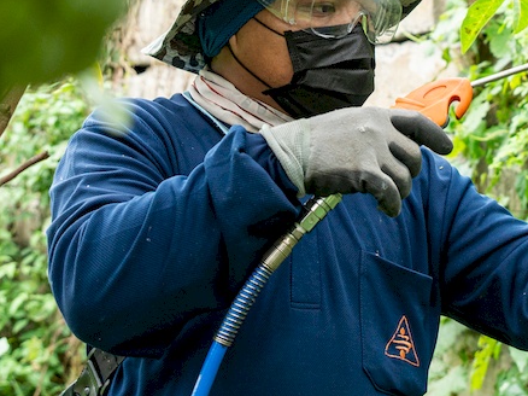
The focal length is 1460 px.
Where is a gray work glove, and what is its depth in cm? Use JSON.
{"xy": [356, 151], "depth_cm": 140.5}
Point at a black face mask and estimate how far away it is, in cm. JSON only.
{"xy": [322, 71], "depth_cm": 165.6}
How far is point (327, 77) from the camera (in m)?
1.654
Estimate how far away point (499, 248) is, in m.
1.711
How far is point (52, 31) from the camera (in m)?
0.595
